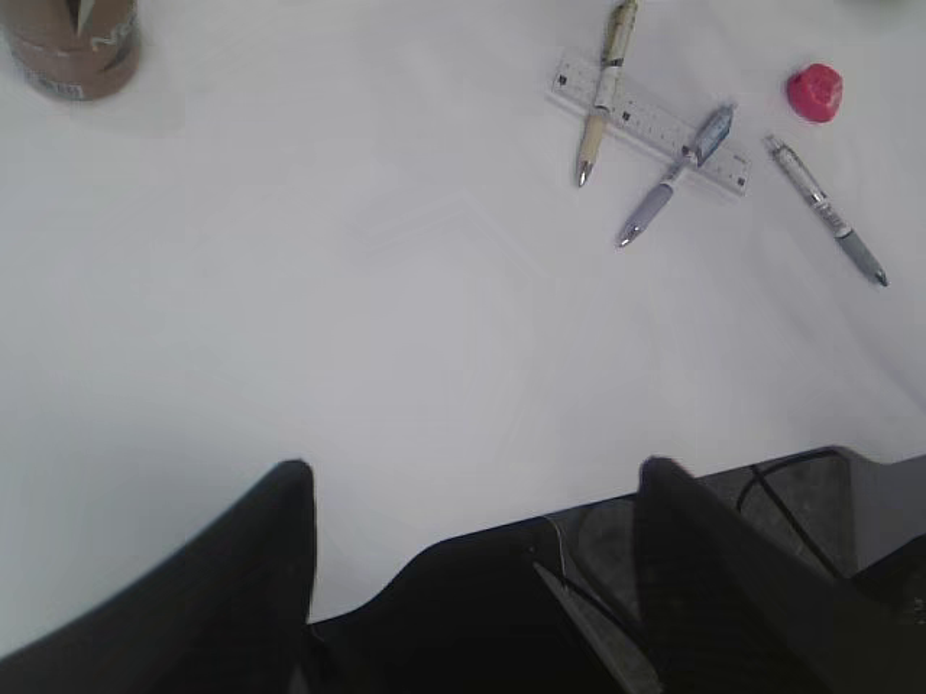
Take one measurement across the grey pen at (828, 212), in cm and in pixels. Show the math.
True span ~ 15.0 cm
Endpoints: (770, 136), (884, 285)
Apparent span = sqrt((884 - 770)**2 + (285 - 136)**2) = 188 px
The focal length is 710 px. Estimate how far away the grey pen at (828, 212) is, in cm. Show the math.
Depth = focal length * true span / apparent span = 710 * 15.0 / 188 = 56.6 cm
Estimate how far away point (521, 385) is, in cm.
43.8
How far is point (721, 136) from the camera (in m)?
0.520
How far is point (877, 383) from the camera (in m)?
0.563
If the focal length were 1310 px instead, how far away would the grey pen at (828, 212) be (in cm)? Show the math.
Depth = focal length * true span / apparent span = 1310 * 15.0 / 188 = 104.5 cm
